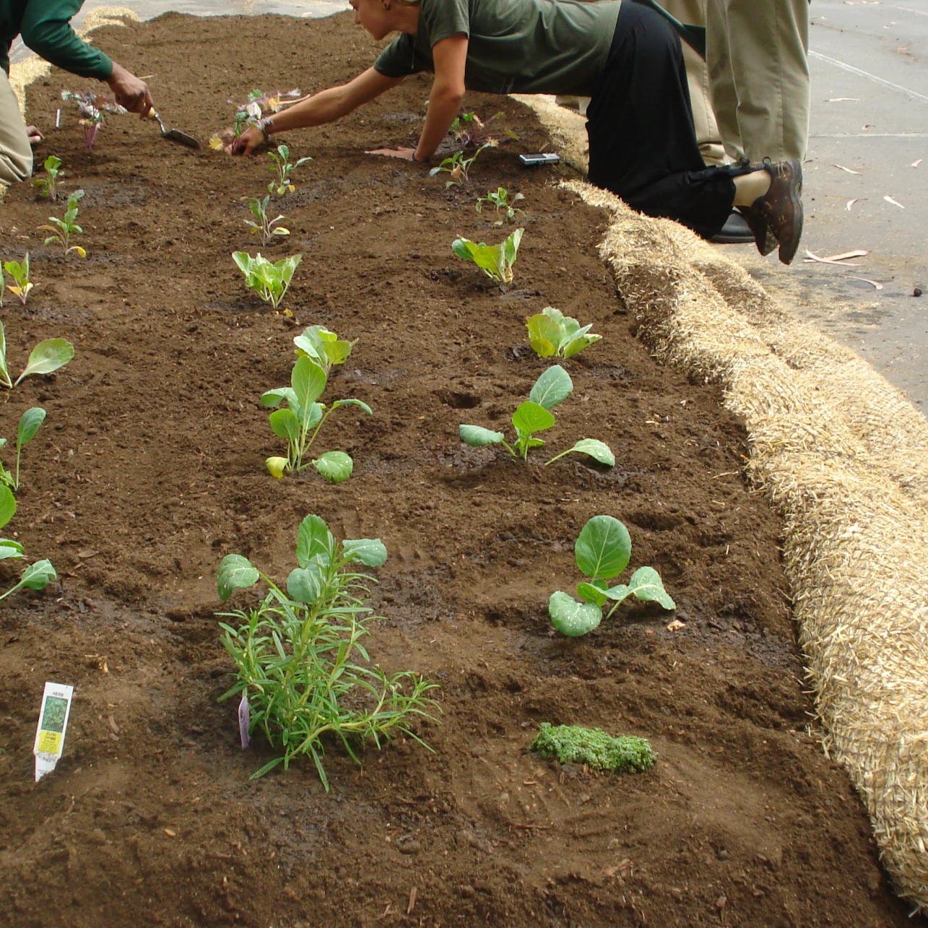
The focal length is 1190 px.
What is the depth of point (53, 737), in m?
1.616
